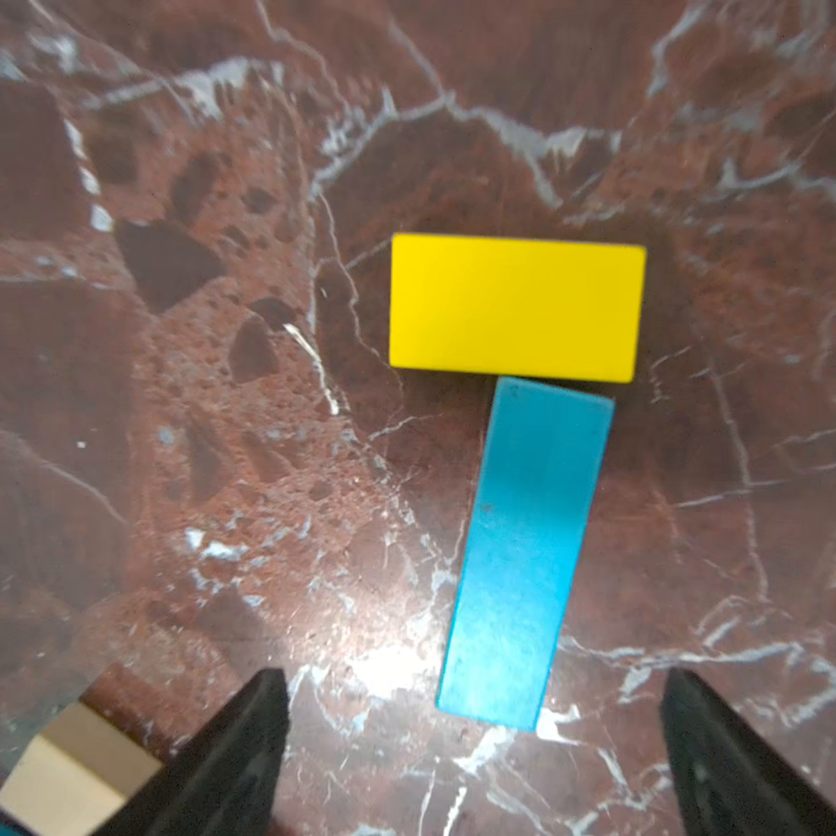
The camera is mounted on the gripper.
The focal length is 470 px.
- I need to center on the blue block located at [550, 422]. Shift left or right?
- right
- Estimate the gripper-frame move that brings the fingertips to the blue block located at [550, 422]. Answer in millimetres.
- right: 18 mm, then up: 35 mm, then forward: 42 mm
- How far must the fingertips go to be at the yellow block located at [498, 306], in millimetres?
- 78 mm
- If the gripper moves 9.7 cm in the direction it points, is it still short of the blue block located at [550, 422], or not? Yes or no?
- no
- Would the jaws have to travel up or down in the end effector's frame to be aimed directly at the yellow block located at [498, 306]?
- up
